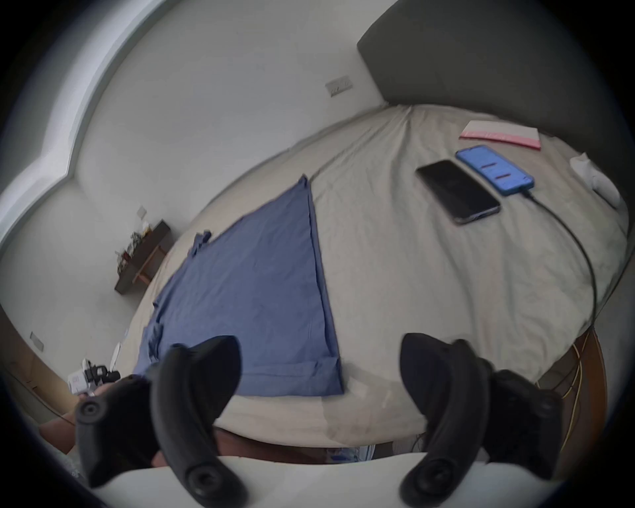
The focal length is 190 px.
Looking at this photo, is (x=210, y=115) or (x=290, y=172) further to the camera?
(x=210, y=115)

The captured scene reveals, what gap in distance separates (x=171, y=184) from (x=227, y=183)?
57.6cm

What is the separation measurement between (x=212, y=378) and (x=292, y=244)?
276 mm

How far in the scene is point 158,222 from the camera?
1475mm

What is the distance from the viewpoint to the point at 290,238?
34.5cm

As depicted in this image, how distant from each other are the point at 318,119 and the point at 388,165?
3.562 ft

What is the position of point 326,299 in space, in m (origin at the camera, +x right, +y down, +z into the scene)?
(0.011, 0.053, 0.217)

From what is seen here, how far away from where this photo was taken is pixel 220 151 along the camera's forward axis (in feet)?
3.920

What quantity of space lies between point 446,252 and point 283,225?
312 millimetres

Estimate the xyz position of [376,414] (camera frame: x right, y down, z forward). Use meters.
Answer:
(0.048, 0.130, 0.111)

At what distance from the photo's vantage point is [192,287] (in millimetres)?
454

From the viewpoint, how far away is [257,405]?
0.159 m

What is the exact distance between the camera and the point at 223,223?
27.54 inches

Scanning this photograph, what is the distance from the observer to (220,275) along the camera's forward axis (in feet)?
1.328

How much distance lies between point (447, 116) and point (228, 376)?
0.772m

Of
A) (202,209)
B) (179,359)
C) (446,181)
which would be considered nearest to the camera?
(179,359)

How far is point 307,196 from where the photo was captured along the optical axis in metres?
0.424

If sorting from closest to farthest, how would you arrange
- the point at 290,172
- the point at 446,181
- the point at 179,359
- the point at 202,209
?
the point at 179,359 < the point at 446,181 < the point at 290,172 < the point at 202,209

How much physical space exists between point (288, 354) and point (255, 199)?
0.609 m

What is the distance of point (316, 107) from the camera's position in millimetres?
1052

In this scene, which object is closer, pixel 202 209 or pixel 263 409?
pixel 263 409

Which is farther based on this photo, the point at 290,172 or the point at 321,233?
the point at 290,172

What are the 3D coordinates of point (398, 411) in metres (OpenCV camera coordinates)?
(0.064, 0.124, 0.105)
